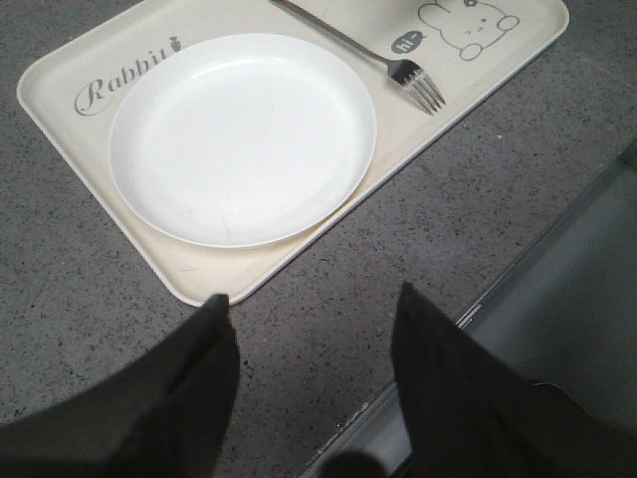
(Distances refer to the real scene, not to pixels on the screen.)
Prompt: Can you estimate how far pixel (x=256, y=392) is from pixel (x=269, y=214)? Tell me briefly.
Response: Best guess: 0.111 m.

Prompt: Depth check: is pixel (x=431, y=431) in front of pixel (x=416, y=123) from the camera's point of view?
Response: yes

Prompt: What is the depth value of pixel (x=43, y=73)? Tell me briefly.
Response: Maybe 0.388 m.

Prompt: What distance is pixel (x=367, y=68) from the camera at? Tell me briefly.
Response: That's 0.384 m.

